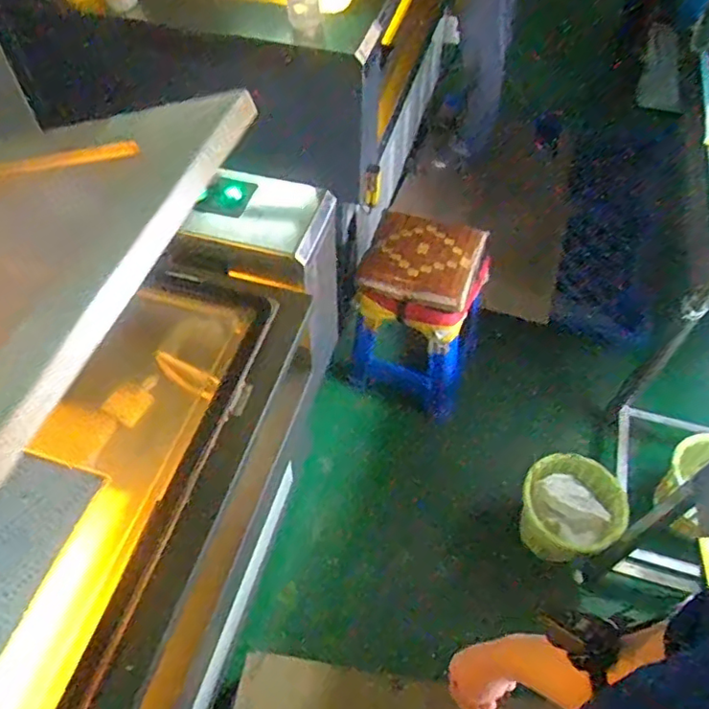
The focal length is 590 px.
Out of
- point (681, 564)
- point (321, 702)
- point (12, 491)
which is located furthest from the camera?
point (681, 564)

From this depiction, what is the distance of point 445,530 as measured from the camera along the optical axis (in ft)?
6.222

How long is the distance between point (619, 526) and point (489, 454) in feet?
1.478

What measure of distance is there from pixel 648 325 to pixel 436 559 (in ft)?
3.139

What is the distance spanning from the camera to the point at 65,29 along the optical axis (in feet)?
4.632

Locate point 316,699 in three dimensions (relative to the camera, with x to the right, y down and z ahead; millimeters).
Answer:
(-87, 797, 1370)

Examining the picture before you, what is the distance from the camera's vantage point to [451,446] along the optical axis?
1976mm

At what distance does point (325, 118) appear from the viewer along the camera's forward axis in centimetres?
143.5

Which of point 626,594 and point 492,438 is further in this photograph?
point 492,438

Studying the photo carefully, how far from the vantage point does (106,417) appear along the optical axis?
3.438 feet

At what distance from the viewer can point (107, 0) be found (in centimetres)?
133.9

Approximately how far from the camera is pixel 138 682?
643 millimetres

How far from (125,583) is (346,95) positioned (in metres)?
1.129

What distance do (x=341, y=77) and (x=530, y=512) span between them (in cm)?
118.3

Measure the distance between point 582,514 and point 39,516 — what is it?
1.322m

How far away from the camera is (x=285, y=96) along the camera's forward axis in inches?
56.52

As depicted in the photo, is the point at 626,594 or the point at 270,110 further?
the point at 626,594

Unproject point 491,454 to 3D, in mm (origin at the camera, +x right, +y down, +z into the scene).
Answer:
(444, 324, 1919)

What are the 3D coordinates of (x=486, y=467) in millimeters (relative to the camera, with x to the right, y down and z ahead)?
(418, 357, 1884)

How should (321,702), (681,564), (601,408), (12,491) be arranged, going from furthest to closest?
(601,408)
(681,564)
(321,702)
(12,491)

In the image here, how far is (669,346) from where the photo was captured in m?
1.574

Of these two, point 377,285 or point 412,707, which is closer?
point 412,707

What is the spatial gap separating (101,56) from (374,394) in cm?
119.9
